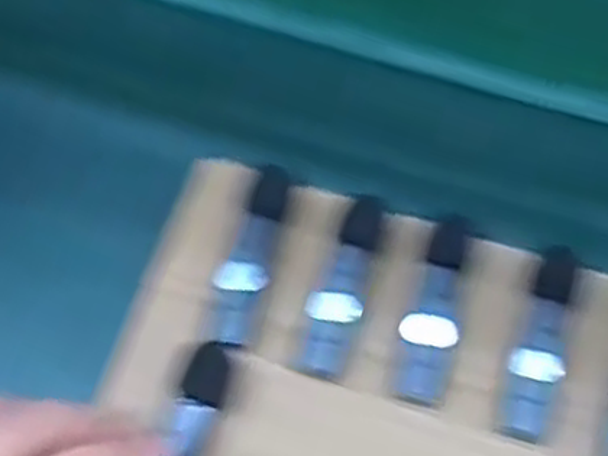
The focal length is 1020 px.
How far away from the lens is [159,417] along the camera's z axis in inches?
12.86

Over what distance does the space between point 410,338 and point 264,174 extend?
0.249 feet

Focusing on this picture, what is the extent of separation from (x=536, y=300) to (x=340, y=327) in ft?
0.21

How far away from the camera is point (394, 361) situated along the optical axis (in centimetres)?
33.3

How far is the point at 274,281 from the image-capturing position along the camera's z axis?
34.2 cm

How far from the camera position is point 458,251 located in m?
0.35

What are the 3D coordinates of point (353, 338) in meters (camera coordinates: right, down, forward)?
(0.016, 0.036, 0.336)

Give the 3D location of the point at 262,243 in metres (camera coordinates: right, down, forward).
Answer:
(-0.014, 0.005, 0.346)

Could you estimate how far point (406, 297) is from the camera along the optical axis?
0.34 meters

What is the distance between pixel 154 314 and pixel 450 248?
0.343ft

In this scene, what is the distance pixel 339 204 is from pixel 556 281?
3.03 inches

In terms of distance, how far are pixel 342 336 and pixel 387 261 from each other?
1.20 inches

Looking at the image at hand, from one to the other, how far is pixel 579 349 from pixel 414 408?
56 millimetres

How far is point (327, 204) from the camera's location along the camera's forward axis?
0.35m

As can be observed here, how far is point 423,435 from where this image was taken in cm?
33.0

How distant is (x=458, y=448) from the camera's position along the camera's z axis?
12.93 inches

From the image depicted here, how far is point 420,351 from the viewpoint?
13.02 inches

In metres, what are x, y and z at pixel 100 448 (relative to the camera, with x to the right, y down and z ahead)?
(-0.054, 0.058, 0.271)
